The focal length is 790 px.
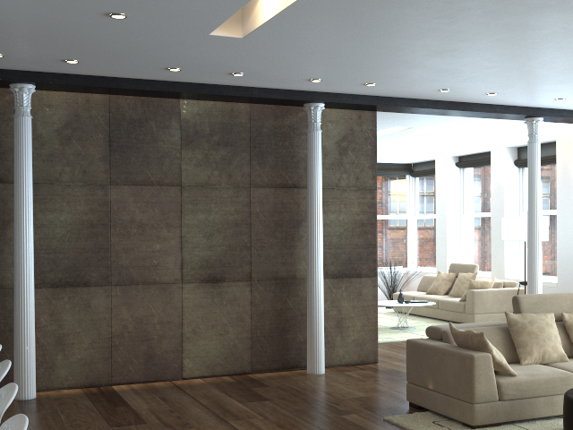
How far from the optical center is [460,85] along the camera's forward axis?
8.02 metres

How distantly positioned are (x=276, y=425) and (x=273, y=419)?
0.21 m

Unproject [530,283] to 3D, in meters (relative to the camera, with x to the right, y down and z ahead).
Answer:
(2.99, 0.84, 9.59)

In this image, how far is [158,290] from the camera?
26.7ft

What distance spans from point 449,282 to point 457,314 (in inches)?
48.0

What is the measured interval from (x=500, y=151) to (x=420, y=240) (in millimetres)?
3662

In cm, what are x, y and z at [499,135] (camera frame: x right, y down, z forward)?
(331, -123, 1227)

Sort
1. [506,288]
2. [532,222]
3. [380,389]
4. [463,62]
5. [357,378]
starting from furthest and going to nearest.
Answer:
[506,288] → [532,222] → [357,378] → [380,389] → [463,62]

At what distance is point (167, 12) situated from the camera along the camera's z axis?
212 inches

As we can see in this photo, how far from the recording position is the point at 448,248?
15.6 m

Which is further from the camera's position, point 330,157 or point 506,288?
point 506,288

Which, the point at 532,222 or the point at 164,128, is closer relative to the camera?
the point at 164,128

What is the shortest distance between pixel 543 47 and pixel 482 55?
1.72 feet

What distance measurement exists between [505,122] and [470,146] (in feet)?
10.2

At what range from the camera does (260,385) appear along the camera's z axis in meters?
7.86

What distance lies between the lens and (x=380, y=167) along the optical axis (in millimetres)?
17098

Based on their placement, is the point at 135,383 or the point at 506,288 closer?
the point at 135,383

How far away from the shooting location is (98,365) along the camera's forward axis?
7.91 metres

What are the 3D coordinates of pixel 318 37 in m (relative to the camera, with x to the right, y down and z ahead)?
(0.24, -1.34, 6.04)

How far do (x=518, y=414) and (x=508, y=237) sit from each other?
6076 mm

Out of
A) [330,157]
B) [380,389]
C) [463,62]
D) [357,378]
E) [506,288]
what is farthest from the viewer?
[506,288]

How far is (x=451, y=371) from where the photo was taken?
20.2 ft

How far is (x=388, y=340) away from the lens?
10.8 meters
